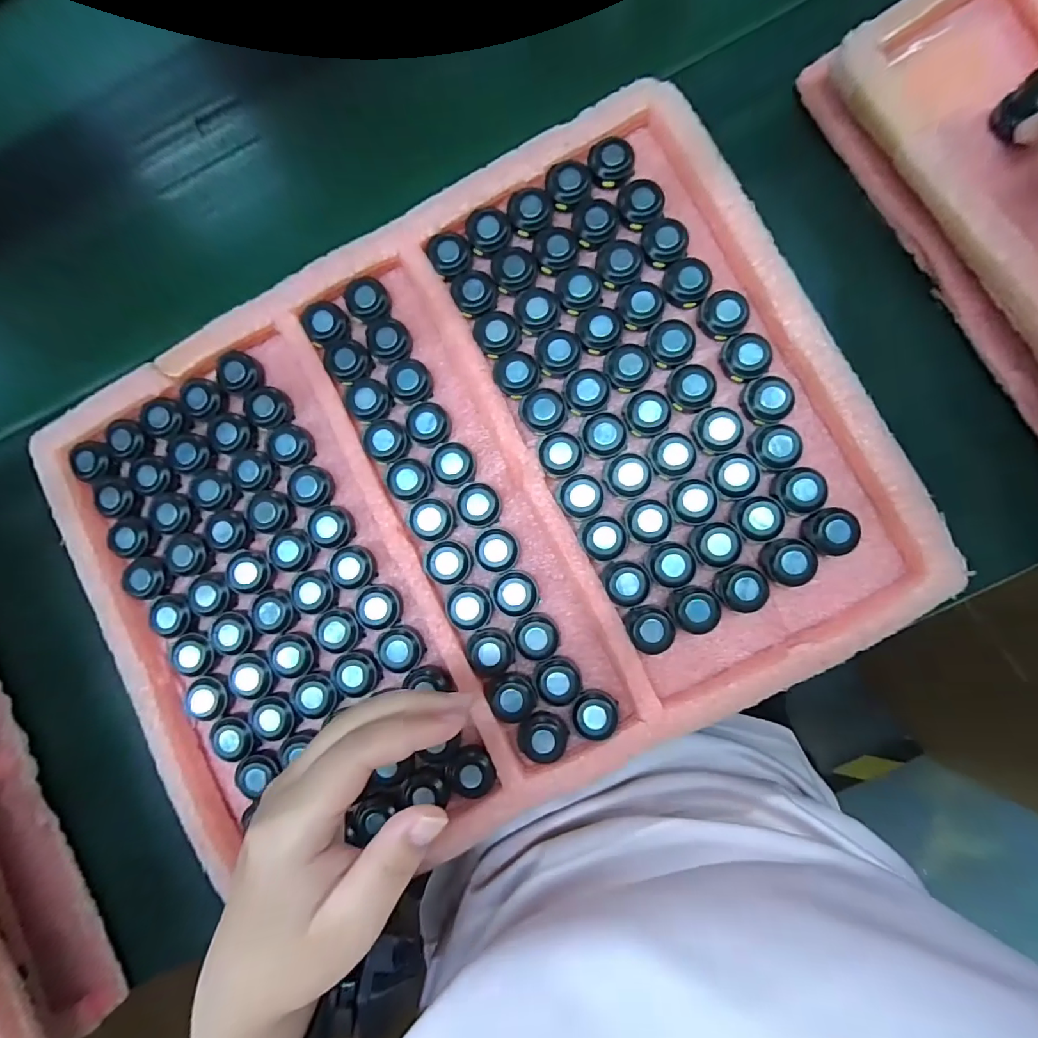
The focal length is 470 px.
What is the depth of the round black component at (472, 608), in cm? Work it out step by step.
Endpoints: (446, 608), (491, 608)
Real span ≈ 2.9 cm
Apparent span = 491 − 446 = 45 px
Distance = focal length × real span ÷ apparent span = 470 × 2.9 ÷ 45 = 30.3 cm
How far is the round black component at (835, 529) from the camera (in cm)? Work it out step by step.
Endpoints: (801, 532), (861, 532)
Real span ≈ 3.7 cm
Apparent span = 861 − 801 = 60 px
Distance = focal length × real span ÷ apparent span = 470 × 3.7 ÷ 60 = 29.0 cm
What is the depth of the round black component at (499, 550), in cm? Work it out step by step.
Endpoints: (474, 550), (518, 550)
Real span ≈ 2.9 cm
Apparent span = 518 − 474 = 44 px
Distance = focal length × real span ÷ apparent span = 470 × 2.9 ÷ 44 = 31.0 cm
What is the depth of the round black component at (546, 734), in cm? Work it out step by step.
Endpoints: (543, 711), (543, 764)
Real span ≈ 3.4 cm
Apparent span = 764 − 711 = 53 px
Distance = focal length × real span ÷ apparent span = 470 × 3.4 ÷ 53 = 30.2 cm
